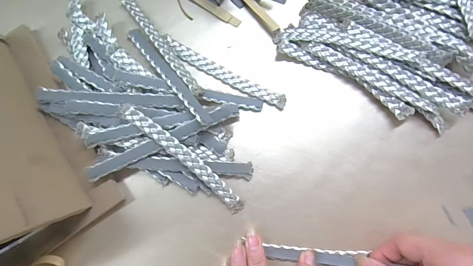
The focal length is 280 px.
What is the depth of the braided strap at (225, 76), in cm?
27.4
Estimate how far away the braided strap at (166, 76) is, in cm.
26.2
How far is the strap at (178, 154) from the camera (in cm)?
24.8
